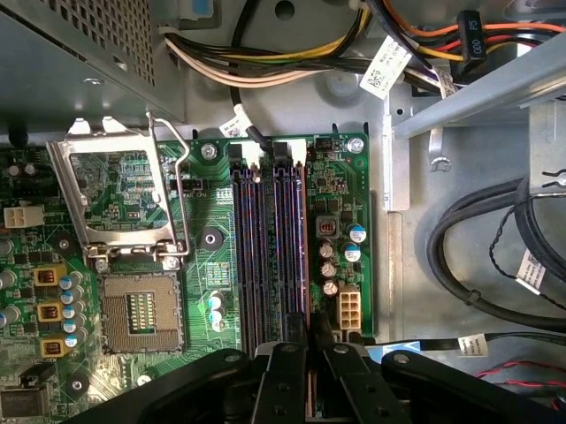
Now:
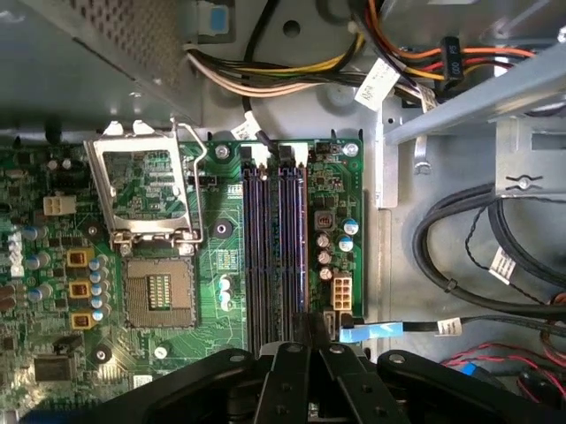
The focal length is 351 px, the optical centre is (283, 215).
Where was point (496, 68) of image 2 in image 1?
[521, 47]
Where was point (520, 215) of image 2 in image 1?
[547, 216]
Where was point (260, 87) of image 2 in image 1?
[250, 76]
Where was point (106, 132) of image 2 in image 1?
[71, 131]
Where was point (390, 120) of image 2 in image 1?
[399, 111]
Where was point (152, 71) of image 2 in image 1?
[114, 52]
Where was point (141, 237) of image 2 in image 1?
[119, 250]
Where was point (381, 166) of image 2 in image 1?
[390, 163]
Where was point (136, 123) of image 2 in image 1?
[105, 119]
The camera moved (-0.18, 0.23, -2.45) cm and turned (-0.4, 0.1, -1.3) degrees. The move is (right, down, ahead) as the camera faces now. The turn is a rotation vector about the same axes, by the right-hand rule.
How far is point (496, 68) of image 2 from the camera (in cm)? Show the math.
In image 1: (521, 47)
Lens distortion: small
Corrected for the turn = (521, 47) rotated by (0.4, -0.1, 1.3) degrees = (525, 50)
Shift in x = 525 - 496 = 29 px
Pixels from centre = 525 - 283 = 242 px
Depth = (focal length × move right - pixels from centre × move ahead) / shift = (351 × (-0.18) - 242 × (-2.45)) / 29 = (-63.18 - (-592.9)) / 29 = 529.72 / 29 = 18.3 cm
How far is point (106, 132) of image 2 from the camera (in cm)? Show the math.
In image 1: (71, 131)
Lens distortion: small
Corrected for the turn = (71, 131) rotated by (0.4, -0.1, 1.3) degrees = (72, 124)
Shift in x = 72 - 106 = -34 px
Pixels from centre = 72 - 283 = -211 px
Depth = (focal length × move right - pixels from centre × move ahead) / shift = (351 × (-0.18) - (-211) × (-2.45)) / (-34) = (-63.18 - 516.95) / (-34) = -580.13 / (-34) = 17.1 cm
